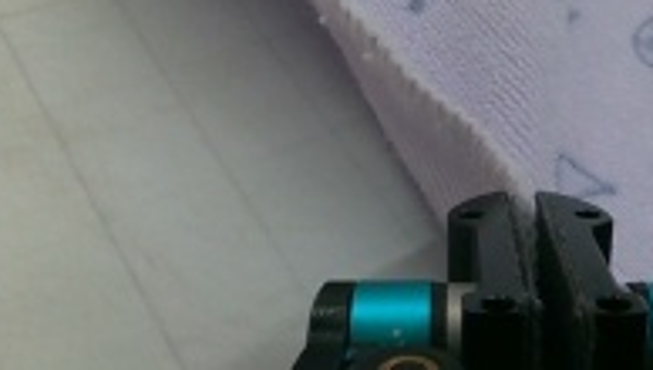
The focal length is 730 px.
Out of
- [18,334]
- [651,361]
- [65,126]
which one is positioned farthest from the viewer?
[65,126]

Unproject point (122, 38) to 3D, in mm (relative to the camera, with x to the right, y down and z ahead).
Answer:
(-35, -26, 140)

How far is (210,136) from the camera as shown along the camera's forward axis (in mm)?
129

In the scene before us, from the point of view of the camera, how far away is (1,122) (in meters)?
0.128

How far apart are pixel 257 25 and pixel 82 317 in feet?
0.212

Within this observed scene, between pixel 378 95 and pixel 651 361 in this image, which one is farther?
pixel 378 95

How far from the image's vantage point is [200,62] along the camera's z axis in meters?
0.139

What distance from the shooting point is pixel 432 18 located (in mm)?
130

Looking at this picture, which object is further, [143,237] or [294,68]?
[294,68]

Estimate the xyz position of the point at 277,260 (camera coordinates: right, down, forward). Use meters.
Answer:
(-0.007, 0.012, 0.116)

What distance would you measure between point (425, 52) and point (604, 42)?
1.84 inches

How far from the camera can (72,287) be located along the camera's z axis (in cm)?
11.2

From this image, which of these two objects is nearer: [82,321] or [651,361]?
[651,361]

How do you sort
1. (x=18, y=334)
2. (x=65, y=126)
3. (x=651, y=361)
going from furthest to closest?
(x=65, y=126) → (x=18, y=334) → (x=651, y=361)

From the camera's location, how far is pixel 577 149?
12.2cm

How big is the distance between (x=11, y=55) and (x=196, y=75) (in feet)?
0.100

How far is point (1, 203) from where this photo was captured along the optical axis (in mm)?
119

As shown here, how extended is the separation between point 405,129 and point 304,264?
26 mm

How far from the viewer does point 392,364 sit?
0.070 m

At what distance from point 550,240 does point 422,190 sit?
3.0 centimetres

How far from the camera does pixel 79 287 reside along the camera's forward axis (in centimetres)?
11.2

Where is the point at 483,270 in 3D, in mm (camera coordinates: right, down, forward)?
(18, 10, 80)

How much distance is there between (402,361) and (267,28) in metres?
0.090
